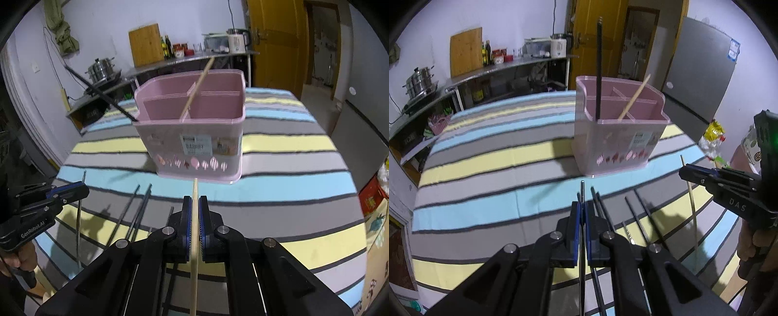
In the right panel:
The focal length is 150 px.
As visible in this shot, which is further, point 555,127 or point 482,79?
point 482,79

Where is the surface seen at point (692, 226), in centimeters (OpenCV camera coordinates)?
(20.5, 10.9, 20.4)

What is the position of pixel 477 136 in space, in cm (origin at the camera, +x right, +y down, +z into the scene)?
(-25.0, -7.5, 29.3)

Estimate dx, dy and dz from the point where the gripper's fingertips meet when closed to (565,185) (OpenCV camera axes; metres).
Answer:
(-0.027, -0.005, 0.108)

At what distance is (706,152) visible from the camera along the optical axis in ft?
3.334

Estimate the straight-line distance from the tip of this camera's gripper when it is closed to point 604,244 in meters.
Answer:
0.059

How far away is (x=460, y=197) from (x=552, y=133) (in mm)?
232

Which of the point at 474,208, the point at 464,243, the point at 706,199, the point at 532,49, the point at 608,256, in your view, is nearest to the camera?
the point at 608,256

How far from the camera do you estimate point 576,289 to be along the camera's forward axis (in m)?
0.140

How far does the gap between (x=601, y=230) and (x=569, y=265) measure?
28mm

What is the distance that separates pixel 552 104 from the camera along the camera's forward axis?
0.424 metres

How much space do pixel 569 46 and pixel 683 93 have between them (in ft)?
3.497

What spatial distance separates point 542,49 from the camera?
3.525 feet

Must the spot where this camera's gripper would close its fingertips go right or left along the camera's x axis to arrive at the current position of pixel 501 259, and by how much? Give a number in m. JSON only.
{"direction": "left", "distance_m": 0.038}

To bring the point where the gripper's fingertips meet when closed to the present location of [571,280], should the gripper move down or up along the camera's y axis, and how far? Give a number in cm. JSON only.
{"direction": "down", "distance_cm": 10.7}

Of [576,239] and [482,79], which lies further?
[482,79]

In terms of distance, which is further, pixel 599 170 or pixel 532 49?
pixel 532 49

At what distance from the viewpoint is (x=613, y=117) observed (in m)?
0.227

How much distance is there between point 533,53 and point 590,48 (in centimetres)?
62.9

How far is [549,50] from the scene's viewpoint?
3.496 ft

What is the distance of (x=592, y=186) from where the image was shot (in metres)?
0.245

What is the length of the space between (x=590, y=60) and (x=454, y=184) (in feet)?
5.820

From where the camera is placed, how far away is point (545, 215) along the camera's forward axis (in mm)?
202

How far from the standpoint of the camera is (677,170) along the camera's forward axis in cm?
28.6

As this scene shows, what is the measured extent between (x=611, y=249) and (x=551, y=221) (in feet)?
0.473

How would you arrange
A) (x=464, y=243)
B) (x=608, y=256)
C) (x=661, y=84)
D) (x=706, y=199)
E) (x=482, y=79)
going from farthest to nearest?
(x=661, y=84) > (x=482, y=79) > (x=706, y=199) > (x=464, y=243) > (x=608, y=256)

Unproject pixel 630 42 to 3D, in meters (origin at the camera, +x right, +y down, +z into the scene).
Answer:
(1.207, -3.085, 2.598)
